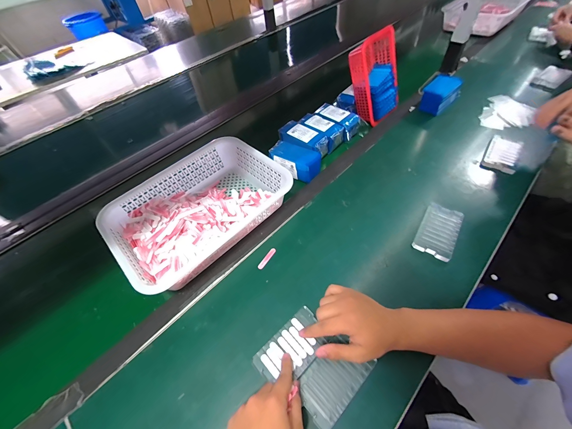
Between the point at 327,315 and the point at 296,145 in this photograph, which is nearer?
the point at 327,315

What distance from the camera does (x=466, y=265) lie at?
0.458 metres

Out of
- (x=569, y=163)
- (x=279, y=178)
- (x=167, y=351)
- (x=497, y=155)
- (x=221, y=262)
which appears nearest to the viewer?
(x=167, y=351)

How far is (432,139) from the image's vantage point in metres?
0.711

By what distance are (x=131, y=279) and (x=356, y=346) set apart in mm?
376

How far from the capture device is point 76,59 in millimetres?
1407

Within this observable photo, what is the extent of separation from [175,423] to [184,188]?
0.461m

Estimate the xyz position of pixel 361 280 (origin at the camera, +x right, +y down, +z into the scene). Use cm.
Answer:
(13.9, 12.2, 45.0)

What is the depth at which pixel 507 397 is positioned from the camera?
651 mm

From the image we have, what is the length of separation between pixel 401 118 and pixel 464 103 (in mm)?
176

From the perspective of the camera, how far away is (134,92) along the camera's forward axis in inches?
41.44

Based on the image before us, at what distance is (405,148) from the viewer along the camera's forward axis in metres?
0.692

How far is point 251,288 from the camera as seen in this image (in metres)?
0.454

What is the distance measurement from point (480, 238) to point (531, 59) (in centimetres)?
105.4

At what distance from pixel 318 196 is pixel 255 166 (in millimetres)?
171

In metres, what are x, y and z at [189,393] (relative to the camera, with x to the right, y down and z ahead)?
(-0.148, 0.274, 0.373)

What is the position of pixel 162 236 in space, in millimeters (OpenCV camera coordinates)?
(-248, 44, 488)

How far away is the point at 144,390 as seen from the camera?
38.1 centimetres

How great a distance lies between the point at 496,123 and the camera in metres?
0.701

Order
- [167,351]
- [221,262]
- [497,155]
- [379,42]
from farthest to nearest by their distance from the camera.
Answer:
[379,42]
[497,155]
[221,262]
[167,351]

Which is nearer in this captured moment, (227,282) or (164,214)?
(227,282)

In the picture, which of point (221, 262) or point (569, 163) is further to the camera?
point (569, 163)

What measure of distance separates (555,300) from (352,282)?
0.571 metres
